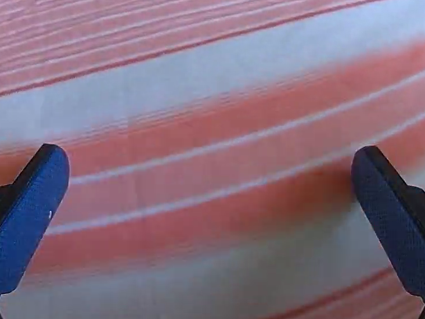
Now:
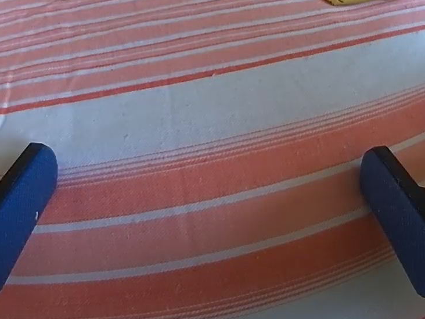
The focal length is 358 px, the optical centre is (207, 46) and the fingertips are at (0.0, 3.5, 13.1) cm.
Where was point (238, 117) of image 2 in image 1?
[181, 89]
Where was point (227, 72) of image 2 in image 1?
[173, 52]
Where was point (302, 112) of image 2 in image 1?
[239, 82]
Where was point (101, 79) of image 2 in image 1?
[68, 65]
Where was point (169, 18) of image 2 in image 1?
[126, 11]
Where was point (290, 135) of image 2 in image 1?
[227, 102]
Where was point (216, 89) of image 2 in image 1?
[163, 66]
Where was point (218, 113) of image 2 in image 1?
[164, 86]
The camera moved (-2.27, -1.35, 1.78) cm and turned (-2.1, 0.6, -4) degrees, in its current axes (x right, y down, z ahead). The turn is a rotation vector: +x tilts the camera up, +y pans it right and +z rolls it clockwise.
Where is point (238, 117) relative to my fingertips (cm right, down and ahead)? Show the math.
In image 1: (181, 89)
Lens distortion: small
With the camera's turn undone = (181, 89) rotated by (2.1, -0.6, 4) degrees = (175, 74)
Shift in x = 175 − 238 = -63 px
Pixels from centre = 175 − 207 = -32 px
Depth = (focal length × move right − pixels from centre × move ahead) ÷ shift = (358 × (-2.27) − (-32) × 1.78) ÷ (-63) = (-812.66 − (-56.96)) ÷ (-63) = -755.7 ÷ (-63) = 12.0 cm
Right of the camera = (x − centre x) × depth ÷ focal length = (238 − 207) × 12.0 ÷ 358 = 1.0 cm
Down from the camera = (y − centre y) × depth ÷ focal length = (117 − 46) × 12.0 ÷ 358 = 2.4 cm
From the fingertips = (right, down, depth) − fingertips = (1.0, 2.4, 12.0) − (0.0, 3.5, 13.1) = (1.0, -1.1, -1.1) cm
Between the fingers? maybe
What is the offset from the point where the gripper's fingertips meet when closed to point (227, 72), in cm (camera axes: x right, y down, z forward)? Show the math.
In image 1: (173, 52)
Lens distortion: small
With the camera's turn undone = (173, 52) rotated by (2.1, -0.6, 4) degrees = (169, 36)
Shift in x = 169 − 227 = -58 px
Pixels from centre = 169 − 207 = -38 px
Depth = (focal length × move right − pixels from centre × move ahead) ÷ shift = (358 × (-2.27) − (-38) × 1.78) ÷ (-58) = (-812.66 − (-67.64)) ÷ (-58) = -745.02 ÷ (-58) = 12.8 cm
Right of the camera = (x − centre x) × depth ÷ focal length = (227 − 207) × 12.8 ÷ 358 = 0.7 cm
Down from the camera = (y − centre y) × depth ÷ focal length = (72 − 46) × 12.8 ÷ 358 = 0.9 cm
From the fingertips = (right, down, depth) − fingertips = (0.7, 0.9, 12.8) − (0.0, 3.5, 13.1) = (0.7, -2.6, -0.3) cm
Between the fingers? no
